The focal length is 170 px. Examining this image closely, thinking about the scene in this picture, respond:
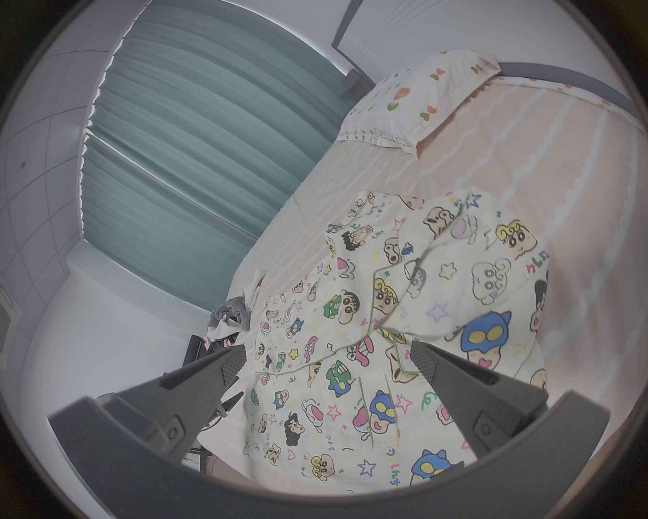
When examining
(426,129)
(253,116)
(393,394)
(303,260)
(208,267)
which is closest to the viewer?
(393,394)

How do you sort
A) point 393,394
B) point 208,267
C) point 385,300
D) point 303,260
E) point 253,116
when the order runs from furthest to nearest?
point 208,267, point 253,116, point 303,260, point 385,300, point 393,394

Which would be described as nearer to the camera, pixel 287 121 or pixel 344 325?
pixel 344 325

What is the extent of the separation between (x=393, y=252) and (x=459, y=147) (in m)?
0.25

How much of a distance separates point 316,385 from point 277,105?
164.1 centimetres

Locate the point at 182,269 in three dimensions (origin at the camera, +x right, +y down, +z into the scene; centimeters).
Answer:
(-178.4, 11.6, 182.4)

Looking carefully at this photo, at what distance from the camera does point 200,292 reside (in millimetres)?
2111

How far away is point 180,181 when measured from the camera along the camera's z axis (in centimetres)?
125.0

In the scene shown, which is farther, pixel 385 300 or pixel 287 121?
pixel 287 121

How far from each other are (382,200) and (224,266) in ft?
6.72

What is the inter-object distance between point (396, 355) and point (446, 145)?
38.3cm

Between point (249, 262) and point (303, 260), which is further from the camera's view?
point (249, 262)

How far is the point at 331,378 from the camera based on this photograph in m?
0.23

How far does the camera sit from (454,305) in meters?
0.15

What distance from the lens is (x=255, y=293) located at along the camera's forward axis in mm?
731

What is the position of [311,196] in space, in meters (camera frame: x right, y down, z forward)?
(-0.057, -0.298, 0.790)

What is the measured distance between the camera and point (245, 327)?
2.064 feet

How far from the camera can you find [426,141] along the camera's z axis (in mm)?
314

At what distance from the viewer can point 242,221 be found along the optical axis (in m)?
1.60

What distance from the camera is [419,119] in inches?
11.33

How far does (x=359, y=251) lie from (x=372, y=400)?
229 millimetres

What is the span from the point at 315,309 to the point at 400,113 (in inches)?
18.94

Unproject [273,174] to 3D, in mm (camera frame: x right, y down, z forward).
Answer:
(-432, -731, 1379)
